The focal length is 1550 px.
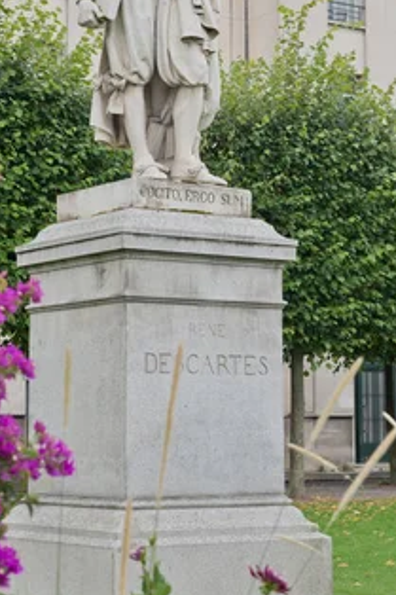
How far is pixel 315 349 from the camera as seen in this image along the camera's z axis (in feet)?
83.4

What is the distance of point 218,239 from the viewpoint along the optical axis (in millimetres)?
9076

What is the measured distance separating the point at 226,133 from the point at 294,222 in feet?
6.00

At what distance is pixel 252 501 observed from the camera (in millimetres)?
9075

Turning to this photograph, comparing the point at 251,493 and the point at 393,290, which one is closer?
the point at 251,493

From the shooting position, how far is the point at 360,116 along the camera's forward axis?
25.8 metres

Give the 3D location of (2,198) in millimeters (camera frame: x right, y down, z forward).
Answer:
(-2754, -1402, 21766)

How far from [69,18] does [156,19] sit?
71.9 feet

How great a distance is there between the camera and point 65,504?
29.9ft

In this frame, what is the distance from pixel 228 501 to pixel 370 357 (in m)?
18.6

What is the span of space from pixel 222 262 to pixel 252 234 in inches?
12.8

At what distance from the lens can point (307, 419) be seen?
31216 millimetres

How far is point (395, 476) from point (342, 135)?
7104 millimetres

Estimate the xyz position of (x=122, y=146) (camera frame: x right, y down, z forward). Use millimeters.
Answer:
(-493, -978, 10004)

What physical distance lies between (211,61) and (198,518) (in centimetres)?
298

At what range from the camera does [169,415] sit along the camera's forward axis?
10.3 ft

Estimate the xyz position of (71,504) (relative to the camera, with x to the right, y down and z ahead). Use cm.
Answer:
(-74, 121, 912)

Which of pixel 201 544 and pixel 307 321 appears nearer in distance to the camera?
pixel 201 544

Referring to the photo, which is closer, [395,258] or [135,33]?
[135,33]

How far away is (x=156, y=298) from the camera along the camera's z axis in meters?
8.86

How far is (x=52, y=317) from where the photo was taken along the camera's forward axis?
957 cm
